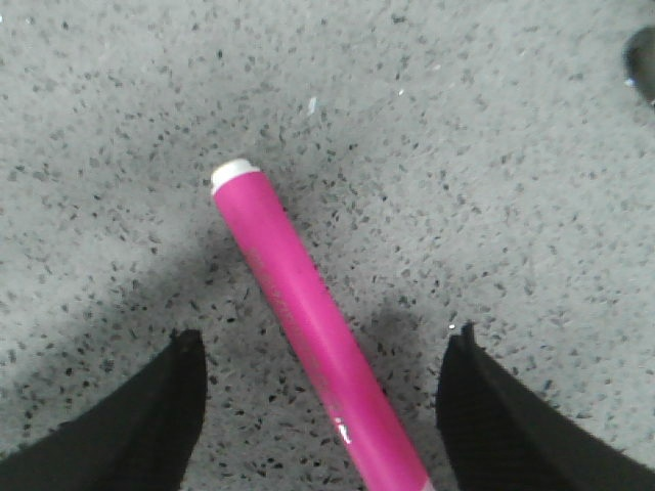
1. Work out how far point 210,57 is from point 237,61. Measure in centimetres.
0.8 cm
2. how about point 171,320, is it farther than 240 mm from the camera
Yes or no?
No.
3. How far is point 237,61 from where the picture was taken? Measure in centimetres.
15.4 cm, roughly.
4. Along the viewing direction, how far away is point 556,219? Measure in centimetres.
About 15.6 cm from the camera.
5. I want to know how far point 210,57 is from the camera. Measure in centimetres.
Point 210,57 sits about 15.3 cm away.
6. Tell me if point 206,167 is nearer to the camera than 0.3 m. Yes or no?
Yes.
